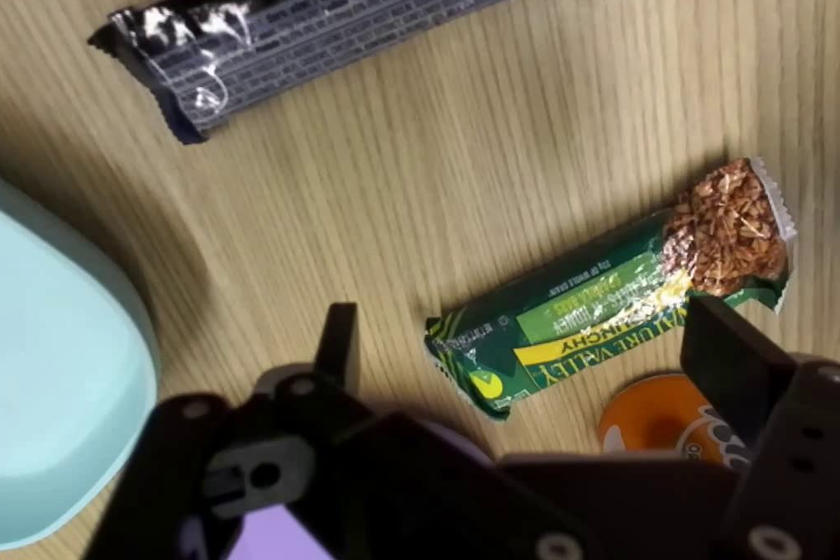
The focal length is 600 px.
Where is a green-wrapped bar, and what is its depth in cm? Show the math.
Position in the image: (606, 299)
Edge pixels: (459, 389), (790, 217)
Apparent span = √((790 − 459)² + (389 − 217)²) = 373 px
True span ≈ 13.1 cm
Depth = focal length × true span ÷ apparent span = 600 × 13.1 ÷ 373 = 21.1 cm
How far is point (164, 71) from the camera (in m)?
0.18
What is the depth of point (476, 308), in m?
0.23
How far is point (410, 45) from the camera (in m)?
0.20
